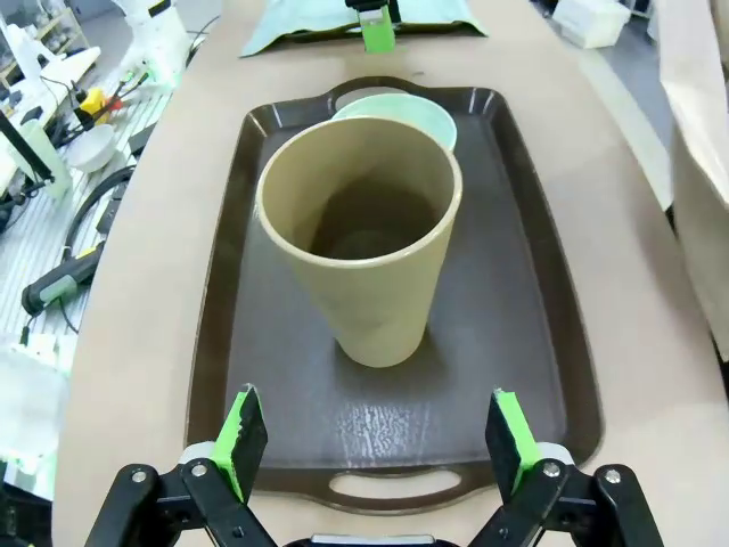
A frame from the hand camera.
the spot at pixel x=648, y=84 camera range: 181.8 centimetres.
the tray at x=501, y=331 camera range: 30.0 centimetres.
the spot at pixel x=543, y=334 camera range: 29.5 centimetres.
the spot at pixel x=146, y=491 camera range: 7.9 centimetres.
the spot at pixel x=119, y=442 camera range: 28.1 centimetres.
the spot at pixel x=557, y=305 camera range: 29.7 centimetres.
